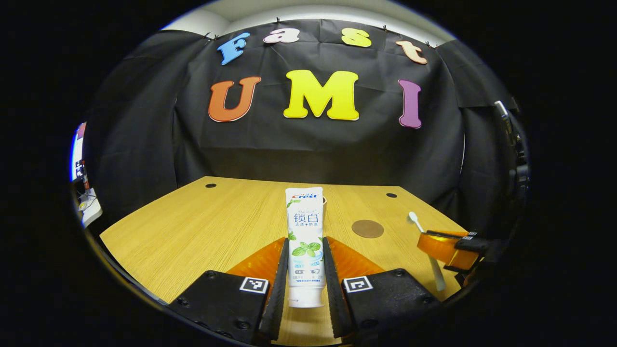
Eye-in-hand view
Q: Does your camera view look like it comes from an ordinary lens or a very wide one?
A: It looks like a very wide fisheye lens, with a curved view and black around the edges.
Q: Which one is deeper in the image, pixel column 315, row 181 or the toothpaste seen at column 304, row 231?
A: Pixel column 315, row 181.
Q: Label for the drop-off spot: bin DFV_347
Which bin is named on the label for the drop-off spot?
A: The label names bin DFV_347.
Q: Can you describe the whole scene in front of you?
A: A light wooden table stands in front of a black cloth backdrop with colourful letters reading "Fast UMI". In the middle, a white tube with leaf artwork stands between the gripper's fingers. On the right, a toothbrush lies near another device with an orange part.
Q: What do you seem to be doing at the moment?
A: I seem to be gripping or handling an upright white tube with green leaves printed on it.
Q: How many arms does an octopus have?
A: An octopus has eight arms.
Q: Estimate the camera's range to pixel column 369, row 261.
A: 8.9 cm.
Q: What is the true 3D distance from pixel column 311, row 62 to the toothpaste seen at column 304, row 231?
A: 82.1 cm.
